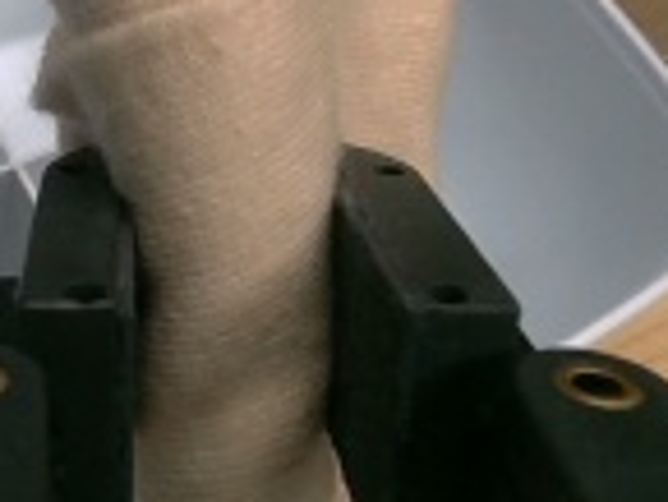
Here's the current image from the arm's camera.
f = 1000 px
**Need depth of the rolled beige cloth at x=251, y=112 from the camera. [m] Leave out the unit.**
0.087

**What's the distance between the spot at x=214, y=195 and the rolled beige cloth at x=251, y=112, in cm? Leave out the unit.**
0.8

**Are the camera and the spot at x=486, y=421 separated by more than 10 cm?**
Nope.

